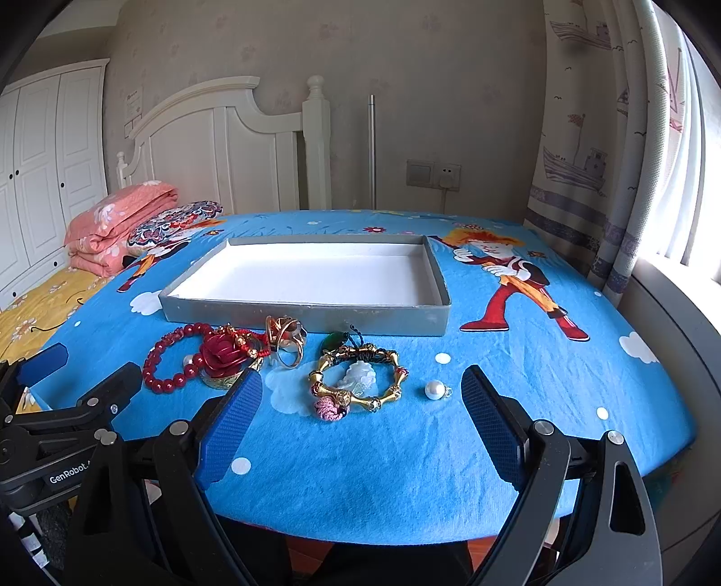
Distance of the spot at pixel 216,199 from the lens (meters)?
1.039

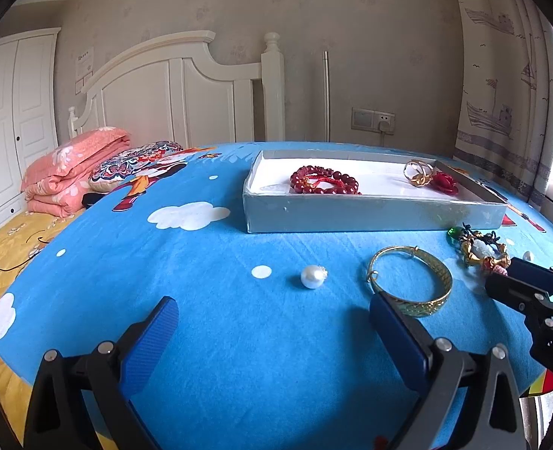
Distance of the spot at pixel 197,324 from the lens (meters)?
0.108

